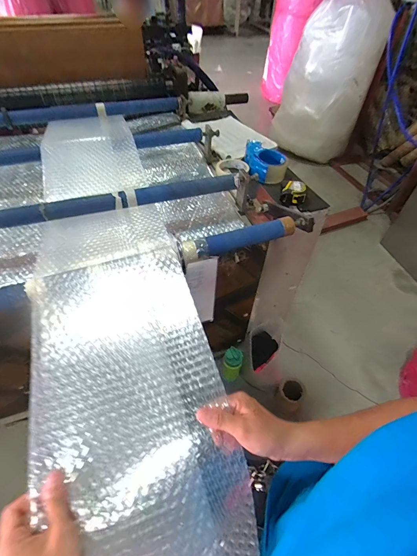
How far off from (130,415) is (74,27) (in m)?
1.287

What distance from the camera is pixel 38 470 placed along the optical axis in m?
0.302

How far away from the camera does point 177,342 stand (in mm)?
398

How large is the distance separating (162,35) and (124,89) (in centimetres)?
25.6

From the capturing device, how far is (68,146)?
739 millimetres

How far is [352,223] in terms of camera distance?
190.6 centimetres

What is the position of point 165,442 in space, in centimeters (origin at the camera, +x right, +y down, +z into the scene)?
(-5.0, 19.0, 33.2)

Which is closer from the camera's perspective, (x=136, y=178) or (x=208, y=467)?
(x=208, y=467)

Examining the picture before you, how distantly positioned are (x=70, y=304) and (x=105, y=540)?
0.278 meters

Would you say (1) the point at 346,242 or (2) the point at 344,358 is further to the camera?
(1) the point at 346,242

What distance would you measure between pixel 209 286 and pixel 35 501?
558 millimetres

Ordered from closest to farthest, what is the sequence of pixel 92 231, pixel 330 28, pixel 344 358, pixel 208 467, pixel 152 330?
pixel 208 467
pixel 152 330
pixel 92 231
pixel 344 358
pixel 330 28

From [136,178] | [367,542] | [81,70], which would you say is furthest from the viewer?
[81,70]

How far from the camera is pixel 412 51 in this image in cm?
201.3

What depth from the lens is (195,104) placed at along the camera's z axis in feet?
3.692

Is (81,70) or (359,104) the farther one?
(359,104)

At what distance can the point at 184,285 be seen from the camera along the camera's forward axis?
442 mm

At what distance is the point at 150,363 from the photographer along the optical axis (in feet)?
1.250

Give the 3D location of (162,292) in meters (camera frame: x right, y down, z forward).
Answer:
(-0.070, 0.022, 0.437)

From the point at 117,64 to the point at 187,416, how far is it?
1265 millimetres

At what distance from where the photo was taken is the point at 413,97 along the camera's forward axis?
7.088ft

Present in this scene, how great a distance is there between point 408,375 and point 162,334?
1252 mm

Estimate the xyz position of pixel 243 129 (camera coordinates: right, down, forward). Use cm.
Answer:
(12.3, -51.9, 100.4)
